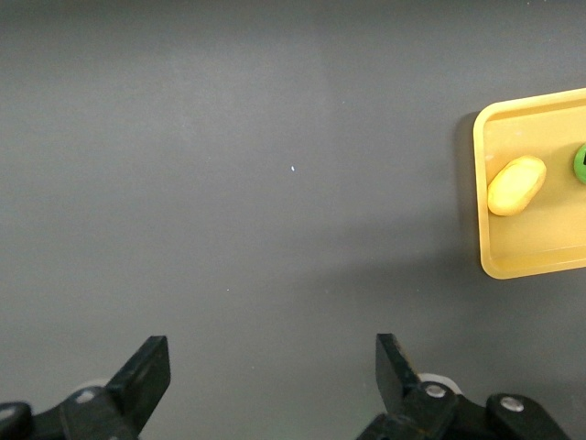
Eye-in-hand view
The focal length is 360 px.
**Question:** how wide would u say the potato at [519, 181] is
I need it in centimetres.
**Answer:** It's about 5.3 centimetres across.

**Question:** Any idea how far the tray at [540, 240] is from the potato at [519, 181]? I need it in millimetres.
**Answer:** ~134 millimetres

